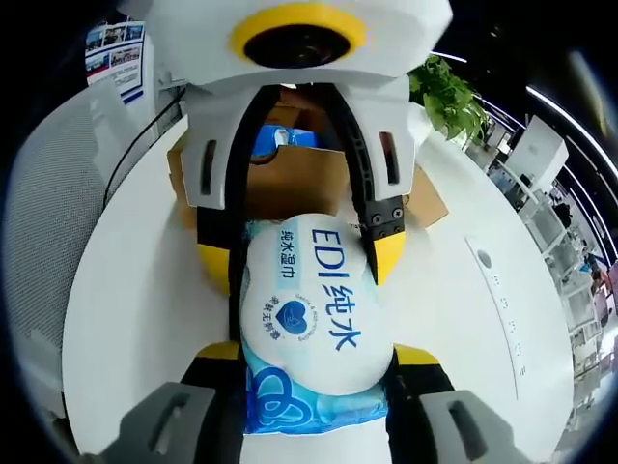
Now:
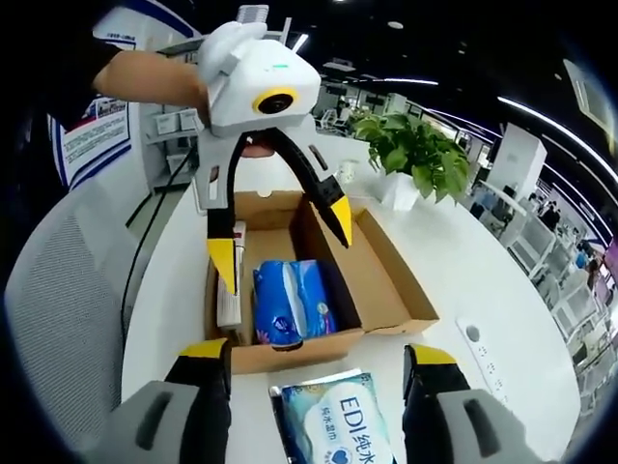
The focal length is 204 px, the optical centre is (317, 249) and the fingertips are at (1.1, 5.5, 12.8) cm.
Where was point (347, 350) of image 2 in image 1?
[335, 199]
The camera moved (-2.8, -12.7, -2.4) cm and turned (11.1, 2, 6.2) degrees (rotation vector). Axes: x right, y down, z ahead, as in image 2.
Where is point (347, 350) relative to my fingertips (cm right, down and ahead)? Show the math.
In image 1: (335, 199)
Lens distortion: too large to triangulate
Depth ~ 21.3 cm
Right of the camera ~ 3.4 cm
Down from the camera ~ 11.6 cm
Offset = (right, down, depth) - fingertips = (3.4, 11.6, 21.3) - (1.1, 5.5, 12.8) = (2.3, 6.1, 8.5) cm
Between the fingers? no
